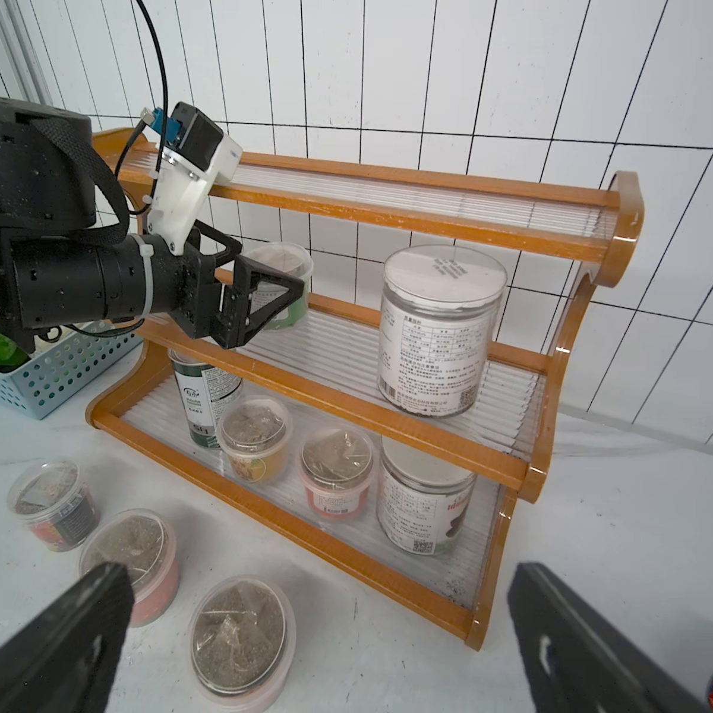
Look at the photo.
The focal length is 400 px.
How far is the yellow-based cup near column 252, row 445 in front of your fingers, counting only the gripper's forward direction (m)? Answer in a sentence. For the fingertips to be even with the yellow-based cup near column 252, row 445, the arm must advance 0.264 meters.
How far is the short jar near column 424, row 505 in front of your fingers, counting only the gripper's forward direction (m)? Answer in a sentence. For the fingertips to be even with the short jar near column 424, row 505, the arm must advance 0.184 meters.
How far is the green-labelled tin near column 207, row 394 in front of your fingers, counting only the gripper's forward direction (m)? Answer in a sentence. For the fingertips to be even with the green-labelled tin near column 207, row 394, the arm must advance 0.308 meters.
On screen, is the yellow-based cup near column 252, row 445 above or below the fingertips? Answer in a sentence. In the picture, the yellow-based cup near column 252, row 445 is above the fingertips.
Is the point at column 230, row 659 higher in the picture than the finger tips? No.
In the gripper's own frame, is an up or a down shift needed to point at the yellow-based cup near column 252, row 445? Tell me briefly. It's down.
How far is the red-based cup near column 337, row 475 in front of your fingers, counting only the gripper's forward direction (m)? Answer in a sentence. For the fingertips to be even with the red-based cup near column 337, row 475, the arm must advance 0.223 meters.
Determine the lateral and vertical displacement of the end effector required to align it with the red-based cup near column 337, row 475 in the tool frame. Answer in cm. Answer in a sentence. Move the gripper 1.4 centimeters to the right and 17.0 centimeters down.
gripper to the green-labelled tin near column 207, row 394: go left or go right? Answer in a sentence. Measured against the claw, the green-labelled tin near column 207, row 394 lies left.
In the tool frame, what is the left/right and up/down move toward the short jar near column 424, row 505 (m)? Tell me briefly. It's 0.085 meters to the right and 0.165 meters down.
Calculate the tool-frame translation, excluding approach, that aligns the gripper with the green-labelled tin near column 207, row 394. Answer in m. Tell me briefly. Go 0.125 meters to the left and 0.140 meters down.
